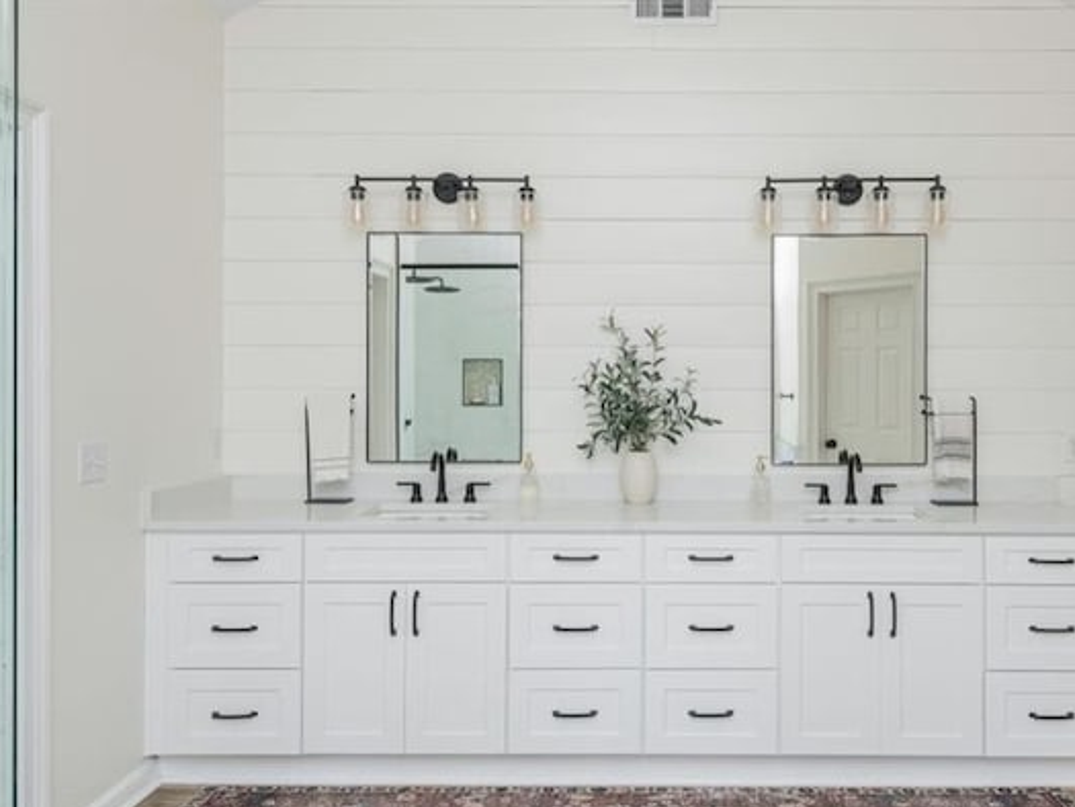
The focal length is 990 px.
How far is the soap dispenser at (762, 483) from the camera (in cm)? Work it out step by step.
Edges: (761, 454), (761, 505)
True size ≈ 19.7 cm
Apparent size = 505 - 454 = 51 px
Depth = focal length * true size / apparent size = 990 * 19.7 / 51 = 382.4 cm
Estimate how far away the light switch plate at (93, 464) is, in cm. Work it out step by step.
Edges: (93, 442), (93, 485)
True size ≈ 12.8 cm
Apparent size = 485 - 442 = 43 px
Depth = focal length * true size / apparent size = 990 * 12.8 / 43 = 294.7 cm
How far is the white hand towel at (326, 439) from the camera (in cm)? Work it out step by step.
Edges: (328, 393), (331, 485)
True size ≈ 35.9 cm
Apparent size = sqrt((331 - 328)^2 + (485 - 393)^2) = 92 px
Depth = focal length * true size / apparent size = 990 * 35.9 / 92 = 386.3 cm
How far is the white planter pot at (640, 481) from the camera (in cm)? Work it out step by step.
Edges: (638, 450), (638, 505)
True size ≈ 20.7 cm
Apparent size = 505 - 450 = 55 px
Depth = focal length * true size / apparent size = 990 * 20.7 / 55 = 372.6 cm
